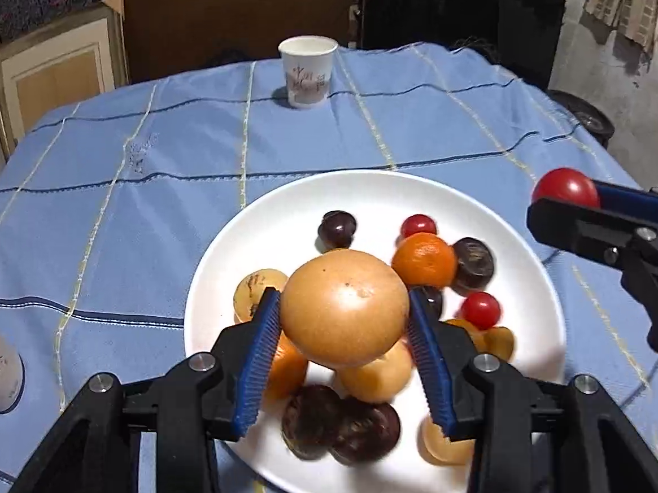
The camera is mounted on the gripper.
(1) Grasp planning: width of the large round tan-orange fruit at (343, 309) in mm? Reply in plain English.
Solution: The large round tan-orange fruit at (343, 309) measures 40 mm across.
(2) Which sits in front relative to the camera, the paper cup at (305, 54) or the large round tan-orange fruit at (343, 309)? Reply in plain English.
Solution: From the camera's viewpoint, the closer of the paper cup at (305, 54) and the large round tan-orange fruit at (343, 309) is the large round tan-orange fruit.
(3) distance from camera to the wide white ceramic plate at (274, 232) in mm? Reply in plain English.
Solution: The photo places the wide white ceramic plate at (274, 232) at a depth of 265 mm.
